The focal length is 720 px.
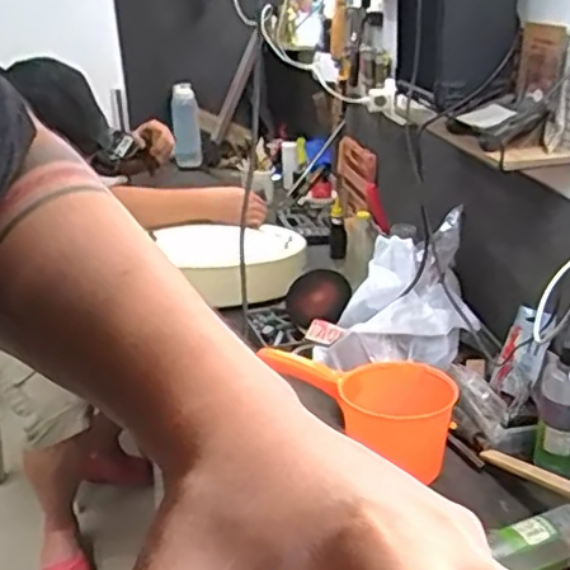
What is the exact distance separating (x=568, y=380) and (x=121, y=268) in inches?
28.36

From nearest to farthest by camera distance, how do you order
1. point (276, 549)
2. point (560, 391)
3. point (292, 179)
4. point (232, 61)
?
point (276, 549)
point (560, 391)
point (292, 179)
point (232, 61)

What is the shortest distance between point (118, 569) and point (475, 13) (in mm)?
1551

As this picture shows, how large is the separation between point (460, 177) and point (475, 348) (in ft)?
1.057

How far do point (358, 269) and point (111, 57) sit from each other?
1556mm

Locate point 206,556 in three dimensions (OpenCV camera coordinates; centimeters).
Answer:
(-2.2, 7.6, 19.5)

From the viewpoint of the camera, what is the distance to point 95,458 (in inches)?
85.53

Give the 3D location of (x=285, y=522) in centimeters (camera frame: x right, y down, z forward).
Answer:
(0.0, 6.6, 19.4)

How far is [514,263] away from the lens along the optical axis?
3.801 feet

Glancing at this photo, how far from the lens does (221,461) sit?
226 mm

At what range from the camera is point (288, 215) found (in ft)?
6.811

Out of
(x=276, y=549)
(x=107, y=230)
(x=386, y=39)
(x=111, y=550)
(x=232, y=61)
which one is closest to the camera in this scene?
(x=276, y=549)

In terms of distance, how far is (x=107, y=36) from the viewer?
265.9cm

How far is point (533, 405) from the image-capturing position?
1.014m

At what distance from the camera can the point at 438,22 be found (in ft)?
3.718

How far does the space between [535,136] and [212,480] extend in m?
0.876

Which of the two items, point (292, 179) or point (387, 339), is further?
point (292, 179)

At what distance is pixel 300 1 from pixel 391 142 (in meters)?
0.900

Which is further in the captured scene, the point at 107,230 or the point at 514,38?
the point at 514,38

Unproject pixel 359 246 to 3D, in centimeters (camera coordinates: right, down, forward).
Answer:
(16.3, -7.9, 156.2)

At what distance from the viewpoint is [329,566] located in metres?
0.179

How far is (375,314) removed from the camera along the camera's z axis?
1166 mm
